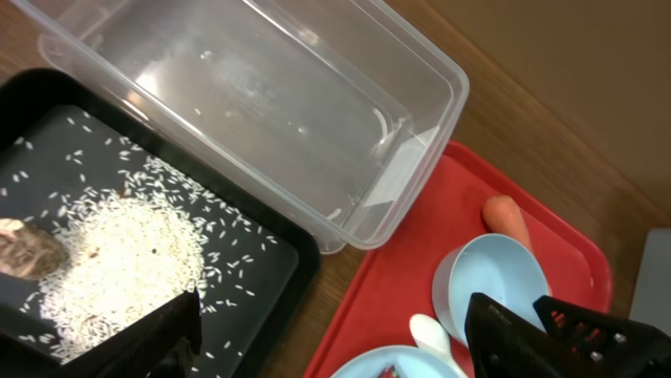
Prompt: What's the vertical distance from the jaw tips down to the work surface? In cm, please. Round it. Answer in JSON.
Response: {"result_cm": 23}

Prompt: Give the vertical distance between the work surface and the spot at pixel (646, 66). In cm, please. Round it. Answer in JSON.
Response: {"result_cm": 11}

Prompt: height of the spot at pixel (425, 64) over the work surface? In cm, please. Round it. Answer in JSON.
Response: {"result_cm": 9}

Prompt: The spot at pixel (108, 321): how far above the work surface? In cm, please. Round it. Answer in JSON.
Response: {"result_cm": 0}

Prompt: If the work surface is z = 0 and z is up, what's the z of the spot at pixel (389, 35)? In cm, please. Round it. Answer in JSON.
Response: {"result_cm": 9}

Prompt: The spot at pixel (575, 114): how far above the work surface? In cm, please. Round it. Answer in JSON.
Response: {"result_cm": 2}

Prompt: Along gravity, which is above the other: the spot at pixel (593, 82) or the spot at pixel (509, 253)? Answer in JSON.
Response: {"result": "spot at pixel (593, 82)"}

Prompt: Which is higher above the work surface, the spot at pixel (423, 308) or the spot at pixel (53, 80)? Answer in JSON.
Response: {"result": "spot at pixel (53, 80)"}

